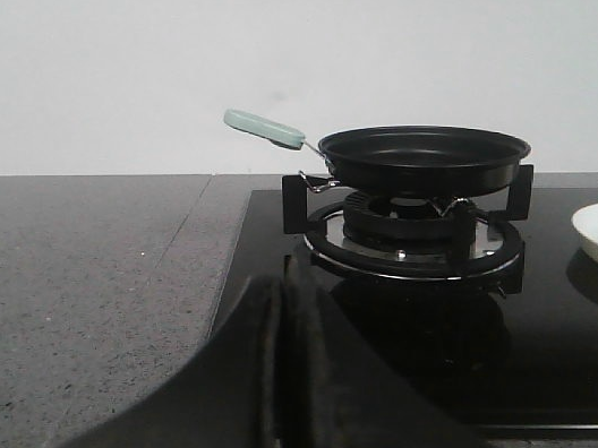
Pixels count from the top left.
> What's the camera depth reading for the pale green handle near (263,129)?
approx. 15.4 inches
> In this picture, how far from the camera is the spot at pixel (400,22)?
approx. 26.5 inches
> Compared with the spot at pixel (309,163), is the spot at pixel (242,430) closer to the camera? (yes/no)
yes
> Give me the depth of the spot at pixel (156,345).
approx. 13.0 inches
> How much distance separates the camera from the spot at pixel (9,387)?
approx. 11.5 inches
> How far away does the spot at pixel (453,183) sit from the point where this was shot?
approx. 15.3 inches
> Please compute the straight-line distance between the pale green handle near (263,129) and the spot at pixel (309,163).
approx. 13.5 inches
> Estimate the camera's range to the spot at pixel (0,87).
approx. 27.1 inches
